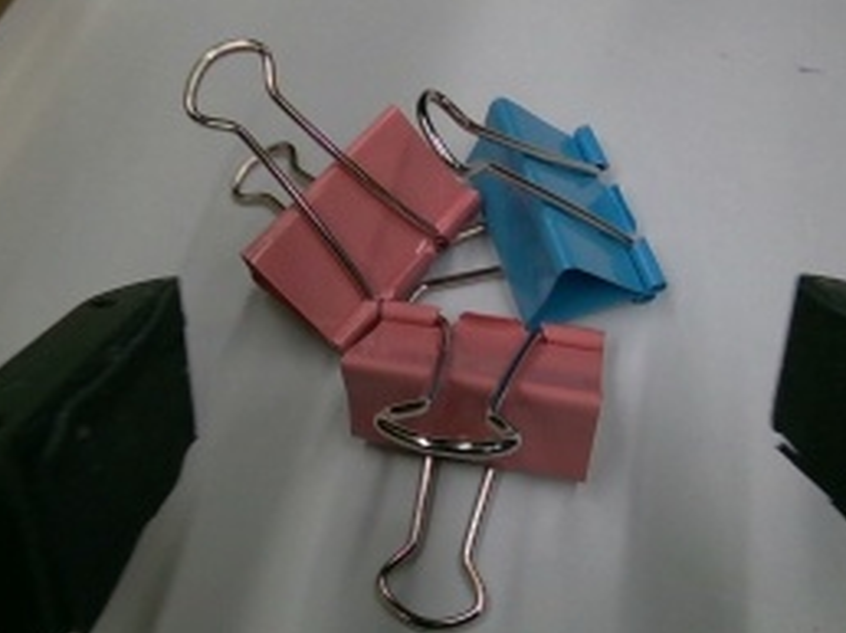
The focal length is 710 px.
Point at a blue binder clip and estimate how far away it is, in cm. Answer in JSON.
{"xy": [575, 257], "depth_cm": 12.3}
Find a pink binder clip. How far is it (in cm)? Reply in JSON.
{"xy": [349, 244], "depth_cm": 13.5}
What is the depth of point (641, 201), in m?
0.151
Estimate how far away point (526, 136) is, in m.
0.138
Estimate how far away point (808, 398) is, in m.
0.090
